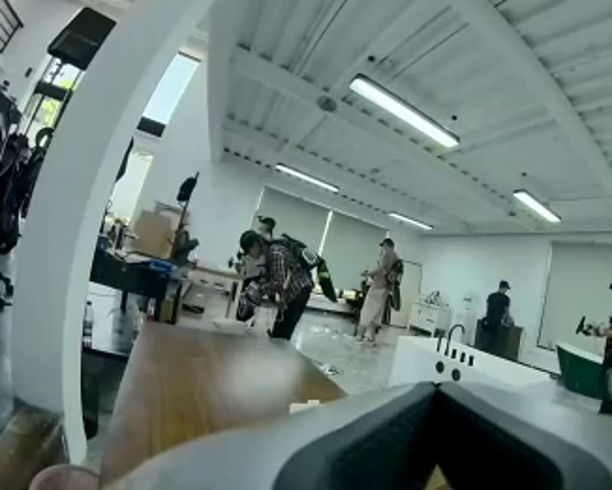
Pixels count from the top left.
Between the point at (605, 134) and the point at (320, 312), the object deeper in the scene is the point at (320, 312).
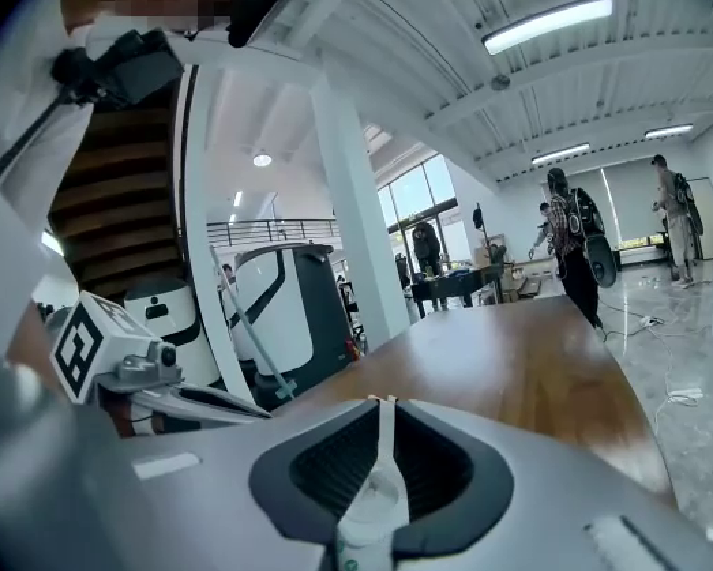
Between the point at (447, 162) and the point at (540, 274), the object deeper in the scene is the point at (447, 162).
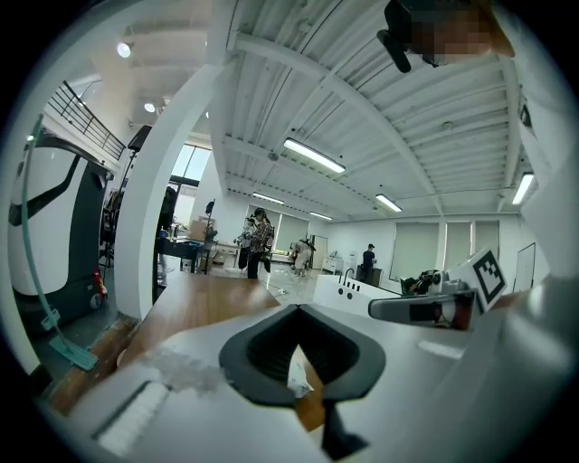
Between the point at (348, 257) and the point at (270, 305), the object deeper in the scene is the point at (348, 257).
